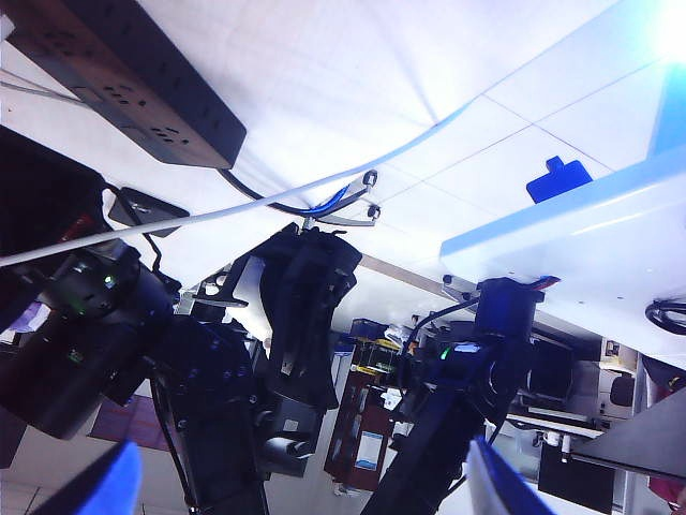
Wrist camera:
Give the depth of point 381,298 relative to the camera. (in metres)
4.34 m

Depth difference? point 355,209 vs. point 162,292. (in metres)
2.27 m

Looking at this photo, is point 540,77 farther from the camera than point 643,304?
Yes

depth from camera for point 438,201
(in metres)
2.26 m

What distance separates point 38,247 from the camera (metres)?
0.23 m

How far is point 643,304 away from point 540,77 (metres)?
1.00 m

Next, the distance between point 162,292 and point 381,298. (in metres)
4.04 m

